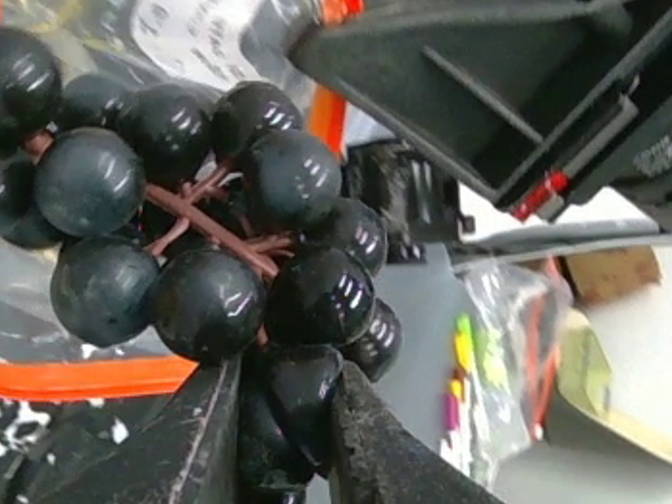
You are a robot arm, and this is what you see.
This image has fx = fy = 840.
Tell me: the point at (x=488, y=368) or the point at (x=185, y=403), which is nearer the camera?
The point at (x=185, y=403)
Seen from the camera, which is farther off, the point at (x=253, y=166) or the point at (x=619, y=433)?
The point at (x=619, y=433)
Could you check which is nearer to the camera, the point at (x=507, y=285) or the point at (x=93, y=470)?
The point at (x=93, y=470)
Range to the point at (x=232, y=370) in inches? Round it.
5 in
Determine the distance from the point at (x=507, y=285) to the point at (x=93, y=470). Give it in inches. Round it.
38 in
